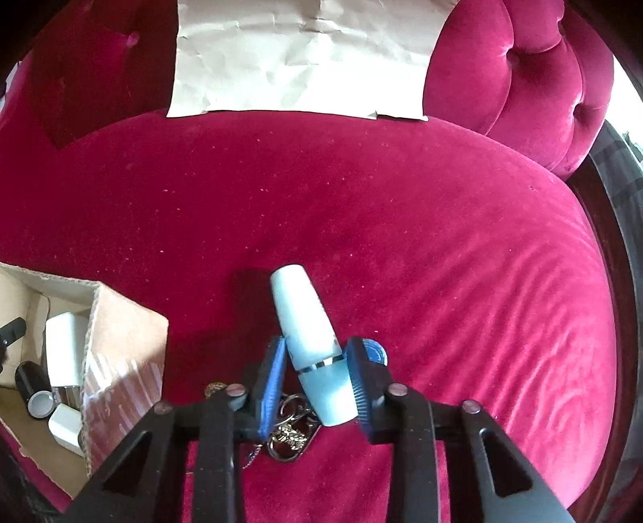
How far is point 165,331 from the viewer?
12.5cm

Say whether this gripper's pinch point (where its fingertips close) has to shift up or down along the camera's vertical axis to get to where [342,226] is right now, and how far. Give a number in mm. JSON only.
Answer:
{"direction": "up", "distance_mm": 71}

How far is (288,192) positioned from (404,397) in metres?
0.15

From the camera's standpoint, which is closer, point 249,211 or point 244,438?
point 244,438

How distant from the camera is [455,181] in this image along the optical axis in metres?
0.19

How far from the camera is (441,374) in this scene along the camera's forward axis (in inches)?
5.28

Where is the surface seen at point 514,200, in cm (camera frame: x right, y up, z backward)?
(21.3, 8.4, -19.5)

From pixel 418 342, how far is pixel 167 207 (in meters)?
0.20

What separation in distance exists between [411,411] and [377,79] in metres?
0.31

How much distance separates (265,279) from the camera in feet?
0.48

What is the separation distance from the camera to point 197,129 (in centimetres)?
19.8

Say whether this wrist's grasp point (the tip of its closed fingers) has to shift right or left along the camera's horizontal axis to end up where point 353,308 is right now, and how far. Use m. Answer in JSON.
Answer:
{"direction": "right", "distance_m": 0.020}

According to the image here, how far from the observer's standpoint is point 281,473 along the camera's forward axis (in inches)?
4.28

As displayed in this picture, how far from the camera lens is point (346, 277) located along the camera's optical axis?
152mm

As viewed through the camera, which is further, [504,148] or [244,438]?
[504,148]

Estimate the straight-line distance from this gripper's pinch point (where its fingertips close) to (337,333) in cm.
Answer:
1.5

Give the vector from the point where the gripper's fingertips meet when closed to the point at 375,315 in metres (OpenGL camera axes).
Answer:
(0.033, 0.014, -0.015)

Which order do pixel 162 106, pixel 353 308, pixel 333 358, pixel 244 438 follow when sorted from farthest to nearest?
pixel 162 106 > pixel 353 308 > pixel 333 358 > pixel 244 438

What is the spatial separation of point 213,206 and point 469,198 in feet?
0.71

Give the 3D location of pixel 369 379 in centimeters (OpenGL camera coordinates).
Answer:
(1.9, -3.7, -8.5)

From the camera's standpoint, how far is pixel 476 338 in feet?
0.47

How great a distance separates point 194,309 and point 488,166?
31.6 cm

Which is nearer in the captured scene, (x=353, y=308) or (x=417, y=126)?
(x=353, y=308)

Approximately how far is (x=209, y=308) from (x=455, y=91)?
0.37 m

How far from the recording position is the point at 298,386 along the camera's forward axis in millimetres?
128

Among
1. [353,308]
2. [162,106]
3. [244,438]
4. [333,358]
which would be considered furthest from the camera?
[162,106]

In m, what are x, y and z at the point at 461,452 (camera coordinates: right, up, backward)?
(0.043, -0.053, -0.051)
